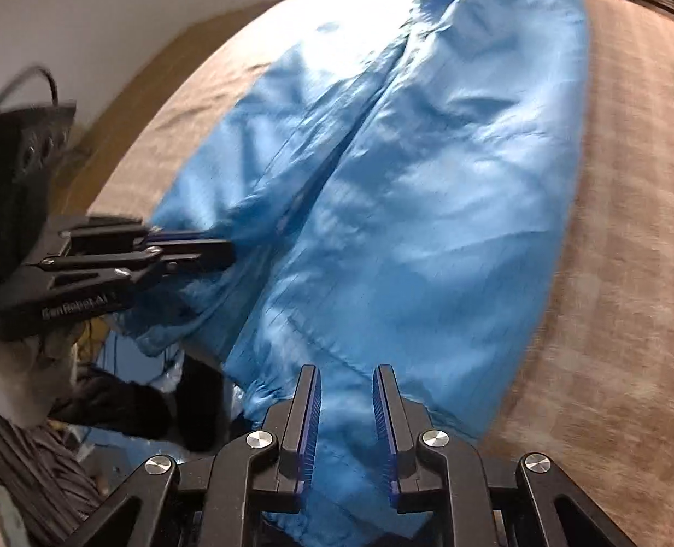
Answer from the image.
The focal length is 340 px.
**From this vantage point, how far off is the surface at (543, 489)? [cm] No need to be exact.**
approximately 5 cm

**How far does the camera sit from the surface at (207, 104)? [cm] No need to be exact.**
approximately 37 cm

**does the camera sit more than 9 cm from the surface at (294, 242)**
yes

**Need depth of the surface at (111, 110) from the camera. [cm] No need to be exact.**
approximately 178 cm

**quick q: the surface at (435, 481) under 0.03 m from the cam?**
no

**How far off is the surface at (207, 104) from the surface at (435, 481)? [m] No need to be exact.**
approximately 0.45 m

